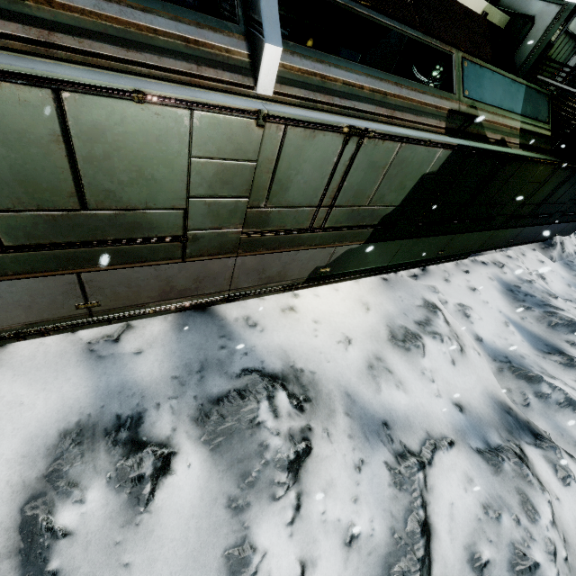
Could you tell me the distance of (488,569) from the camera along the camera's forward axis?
11.2ft

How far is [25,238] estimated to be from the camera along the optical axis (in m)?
2.61

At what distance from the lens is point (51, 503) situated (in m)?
2.62

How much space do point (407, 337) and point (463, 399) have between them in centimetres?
137

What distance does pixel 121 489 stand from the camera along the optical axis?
2.70 metres

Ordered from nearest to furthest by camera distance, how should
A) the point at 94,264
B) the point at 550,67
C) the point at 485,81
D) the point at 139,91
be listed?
the point at 139,91
the point at 94,264
the point at 485,81
the point at 550,67

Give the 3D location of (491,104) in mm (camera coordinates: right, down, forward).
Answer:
(3578, -3214, 5055)

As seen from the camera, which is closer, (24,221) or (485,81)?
(24,221)

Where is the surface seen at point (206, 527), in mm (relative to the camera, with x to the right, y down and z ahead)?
(-785, 2311, 2775)

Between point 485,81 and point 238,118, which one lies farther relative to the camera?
point 485,81

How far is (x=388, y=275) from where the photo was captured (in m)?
6.59

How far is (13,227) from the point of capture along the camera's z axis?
98.2 inches

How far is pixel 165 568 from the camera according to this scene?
2.59m

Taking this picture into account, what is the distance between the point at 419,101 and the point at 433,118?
356 mm

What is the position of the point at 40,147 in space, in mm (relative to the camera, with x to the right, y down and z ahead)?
(-1865, -1063, 2174)

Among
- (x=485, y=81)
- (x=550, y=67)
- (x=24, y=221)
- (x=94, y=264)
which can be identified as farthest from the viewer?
(x=550, y=67)

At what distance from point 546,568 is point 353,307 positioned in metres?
4.10

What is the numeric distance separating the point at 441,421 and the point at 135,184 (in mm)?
5193

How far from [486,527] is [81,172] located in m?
5.91

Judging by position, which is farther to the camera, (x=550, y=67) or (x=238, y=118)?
(x=550, y=67)

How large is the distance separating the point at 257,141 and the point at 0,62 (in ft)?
6.08

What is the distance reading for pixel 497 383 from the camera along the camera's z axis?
18.9 ft

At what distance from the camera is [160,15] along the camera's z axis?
2.38m
